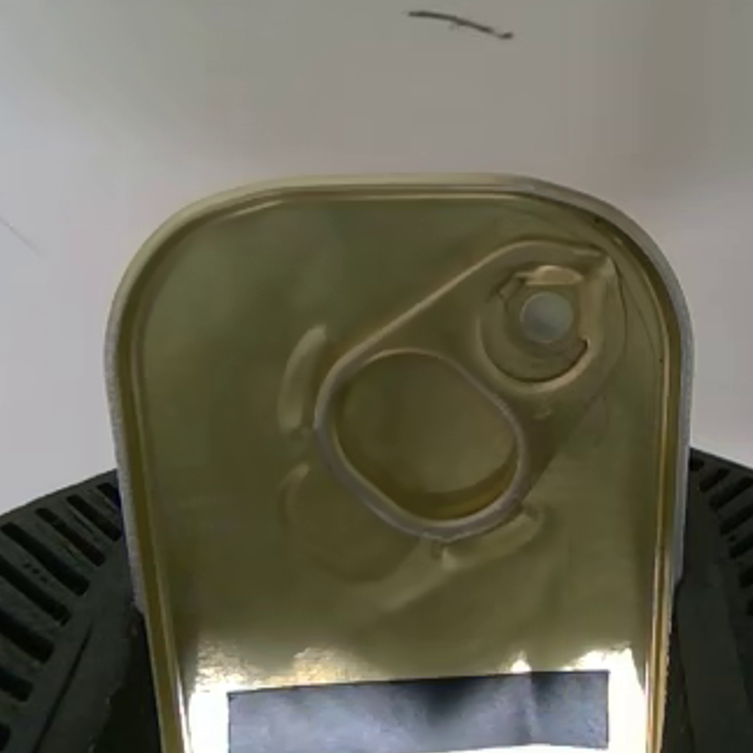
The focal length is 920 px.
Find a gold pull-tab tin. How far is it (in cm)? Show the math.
Pixel: (427, 602)
Opposite edges: (134, 576), (679, 576)
Apparent size = 679 - 134 = 545 px
Actual size ≈ 5.3 cm
Depth = focal length × actual size / apparent size = 920 × 5.3 / 545 = 8.9 cm
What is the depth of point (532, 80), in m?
0.197
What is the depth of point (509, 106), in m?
0.200
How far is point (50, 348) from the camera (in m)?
0.235
